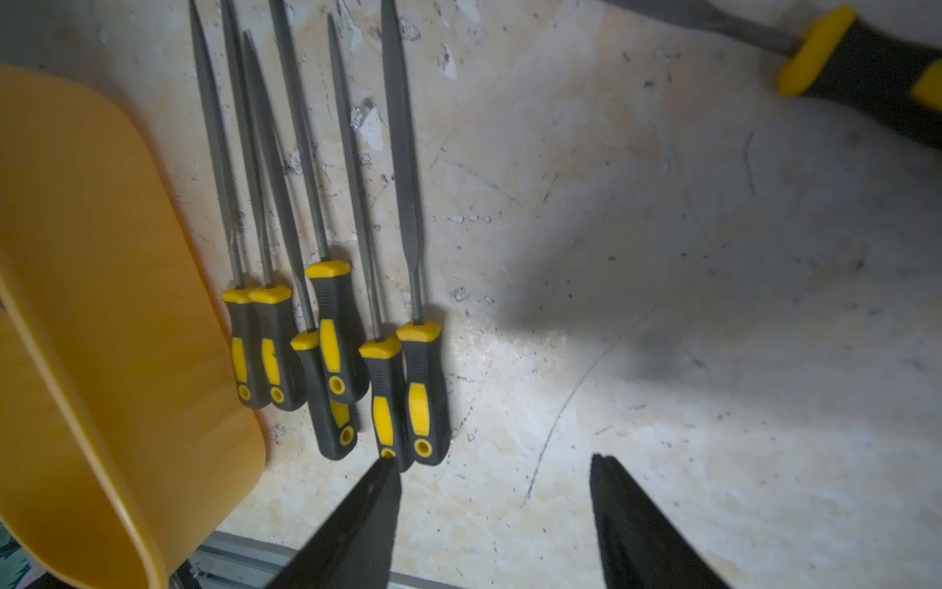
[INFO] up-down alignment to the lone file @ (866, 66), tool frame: Up: 9.7 cm.
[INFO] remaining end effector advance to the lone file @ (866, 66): 2.6 cm.
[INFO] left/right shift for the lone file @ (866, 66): Right: 8.1 cm.
